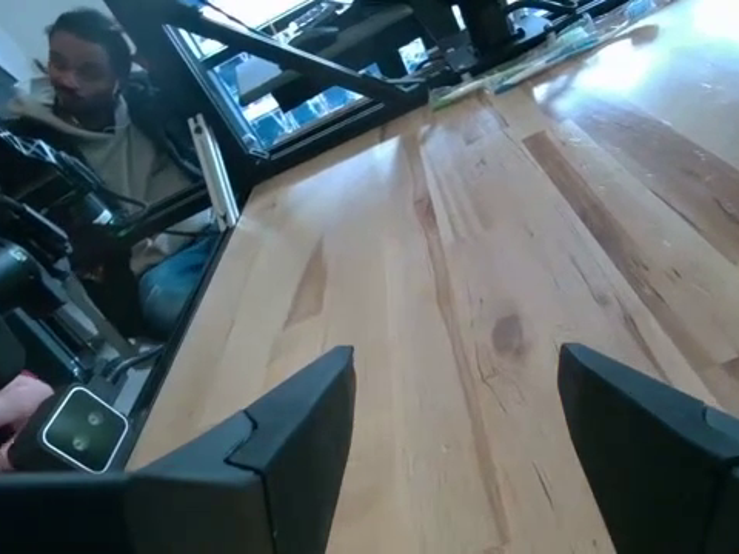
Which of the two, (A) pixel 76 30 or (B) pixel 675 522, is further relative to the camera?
(A) pixel 76 30

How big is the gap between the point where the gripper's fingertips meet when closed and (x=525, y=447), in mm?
112

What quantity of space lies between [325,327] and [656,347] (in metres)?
0.202

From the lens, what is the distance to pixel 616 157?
1.068 ft

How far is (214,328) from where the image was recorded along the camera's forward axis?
1.345 ft

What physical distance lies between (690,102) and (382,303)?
0.866ft

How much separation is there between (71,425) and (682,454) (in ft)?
1.079

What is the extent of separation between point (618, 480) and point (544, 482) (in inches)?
4.60

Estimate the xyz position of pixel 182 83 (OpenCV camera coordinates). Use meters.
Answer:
(-0.217, -0.227, 0.605)

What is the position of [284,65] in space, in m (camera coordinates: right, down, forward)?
(-0.100, -0.252, 0.604)

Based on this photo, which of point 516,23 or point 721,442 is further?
point 516,23

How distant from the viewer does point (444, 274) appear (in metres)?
0.318

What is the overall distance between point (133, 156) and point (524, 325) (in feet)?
3.704

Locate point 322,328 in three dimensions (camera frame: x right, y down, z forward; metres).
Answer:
(-0.030, 0.034, 0.335)

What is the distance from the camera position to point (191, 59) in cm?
60.2

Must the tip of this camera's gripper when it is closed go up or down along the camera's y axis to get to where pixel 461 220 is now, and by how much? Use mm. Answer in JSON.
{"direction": "up", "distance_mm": 59}

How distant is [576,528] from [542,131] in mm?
329

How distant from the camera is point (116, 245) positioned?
0.741m

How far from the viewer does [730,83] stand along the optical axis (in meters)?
0.328

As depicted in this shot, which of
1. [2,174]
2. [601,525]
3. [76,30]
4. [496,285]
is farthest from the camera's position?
[76,30]

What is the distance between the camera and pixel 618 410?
77 millimetres

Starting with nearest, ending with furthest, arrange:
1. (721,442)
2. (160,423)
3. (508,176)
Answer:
(721,442)
(160,423)
(508,176)

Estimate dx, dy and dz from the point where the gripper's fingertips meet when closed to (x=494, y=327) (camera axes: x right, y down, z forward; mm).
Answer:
(45, 8, 151)

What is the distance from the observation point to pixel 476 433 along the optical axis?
8.44 inches

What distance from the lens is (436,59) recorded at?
28.51 inches

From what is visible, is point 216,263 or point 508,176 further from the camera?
point 216,263

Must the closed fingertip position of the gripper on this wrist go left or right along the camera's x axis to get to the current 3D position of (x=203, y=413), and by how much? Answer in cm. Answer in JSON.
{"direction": "left", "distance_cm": 12.5}
